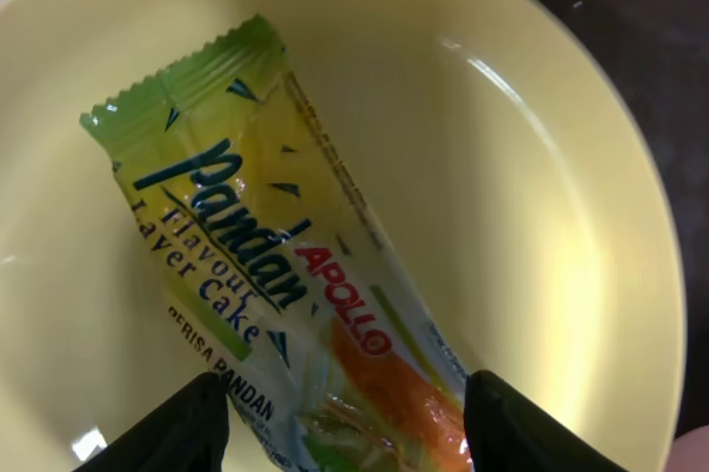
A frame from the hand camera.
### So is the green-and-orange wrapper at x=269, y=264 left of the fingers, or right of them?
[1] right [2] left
2

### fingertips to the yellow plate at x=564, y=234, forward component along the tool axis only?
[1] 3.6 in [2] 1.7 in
2

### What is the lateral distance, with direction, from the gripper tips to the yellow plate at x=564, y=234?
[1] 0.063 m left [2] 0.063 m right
2

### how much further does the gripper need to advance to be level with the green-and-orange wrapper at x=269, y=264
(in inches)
0.5 in

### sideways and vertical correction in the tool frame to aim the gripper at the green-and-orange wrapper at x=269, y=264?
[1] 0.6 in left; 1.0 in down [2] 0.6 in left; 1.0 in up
2

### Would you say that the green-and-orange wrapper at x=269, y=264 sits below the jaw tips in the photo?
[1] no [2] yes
1

